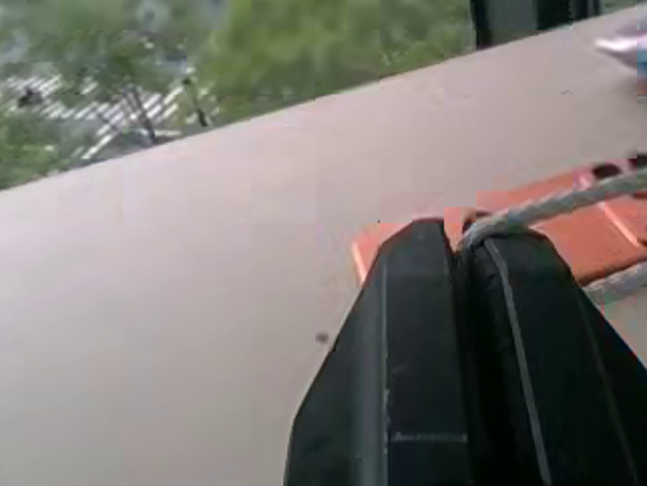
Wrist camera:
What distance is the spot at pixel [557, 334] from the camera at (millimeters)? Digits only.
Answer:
70
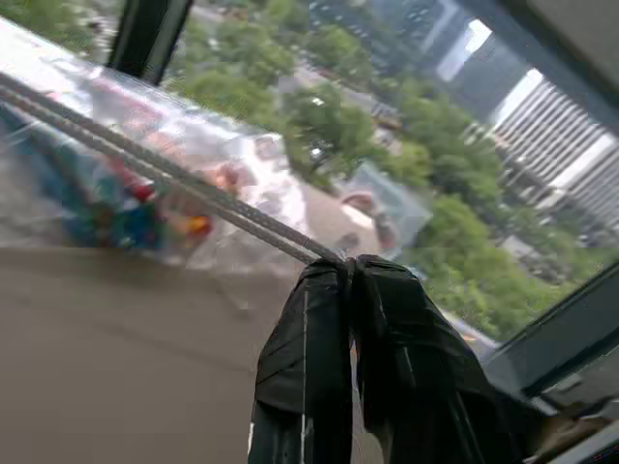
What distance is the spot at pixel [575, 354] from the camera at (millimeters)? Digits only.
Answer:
886
